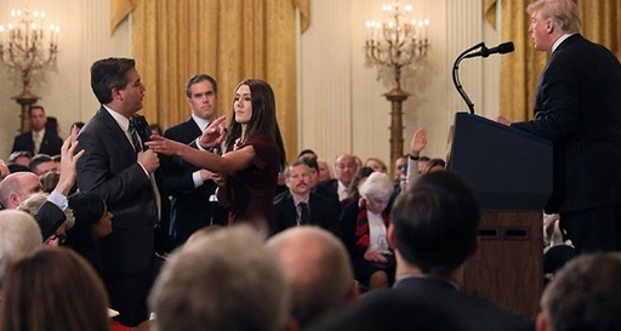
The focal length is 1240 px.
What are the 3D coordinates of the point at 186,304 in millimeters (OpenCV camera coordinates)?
(-167, 187, 1673)

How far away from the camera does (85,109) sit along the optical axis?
13.4 meters

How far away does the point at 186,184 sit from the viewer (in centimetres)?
690

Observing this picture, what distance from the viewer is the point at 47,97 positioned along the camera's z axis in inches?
528

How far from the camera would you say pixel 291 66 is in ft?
43.2

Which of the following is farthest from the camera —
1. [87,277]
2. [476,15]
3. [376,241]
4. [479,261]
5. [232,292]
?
[476,15]

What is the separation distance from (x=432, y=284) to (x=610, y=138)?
9.52ft

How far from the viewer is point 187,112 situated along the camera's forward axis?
1317cm

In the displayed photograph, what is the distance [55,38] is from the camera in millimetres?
13231

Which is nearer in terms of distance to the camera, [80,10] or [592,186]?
[592,186]

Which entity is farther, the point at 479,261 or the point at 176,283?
the point at 479,261

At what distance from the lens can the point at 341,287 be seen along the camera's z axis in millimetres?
2547

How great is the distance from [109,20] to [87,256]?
8.20 metres

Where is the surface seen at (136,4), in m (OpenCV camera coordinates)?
(-1.85, -1.72, 13.23)

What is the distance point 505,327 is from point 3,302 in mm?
1128

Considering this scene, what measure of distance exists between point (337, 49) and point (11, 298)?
421 inches

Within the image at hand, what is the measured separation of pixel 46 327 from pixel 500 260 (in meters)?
3.02

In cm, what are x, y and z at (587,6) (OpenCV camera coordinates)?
(279, -160, 1247)

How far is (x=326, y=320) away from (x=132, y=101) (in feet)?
14.3

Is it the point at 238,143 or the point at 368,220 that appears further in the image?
the point at 368,220

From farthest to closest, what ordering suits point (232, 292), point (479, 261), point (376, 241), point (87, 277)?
point (376, 241) → point (479, 261) → point (87, 277) → point (232, 292)

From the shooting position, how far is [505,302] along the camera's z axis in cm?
534

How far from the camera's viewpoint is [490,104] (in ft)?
42.0
